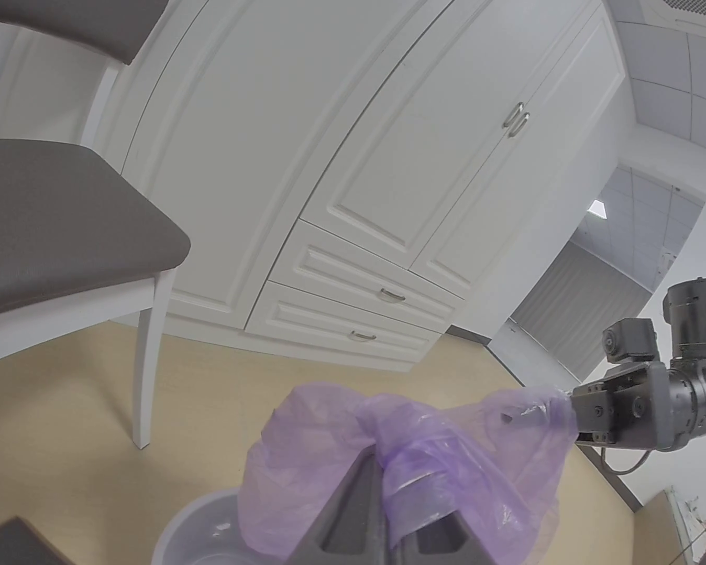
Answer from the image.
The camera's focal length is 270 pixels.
Compute the depth of point (544, 83) in camera coordinates.
635 millimeters

How much distance separates the camera from point (378, 115)?
581 millimeters

Would you say point (608, 235) or point (177, 241) is farther from the camera?
Point (608, 235)

Compute the depth difference, point (509, 194) minus point (204, 511).
632 millimeters

Please tell me the depth of point (489, 191) as seen from the camera.
810 millimeters

In three-dimensional space, how far apart are point (177, 241) and point (204, 511)?
298 millimeters

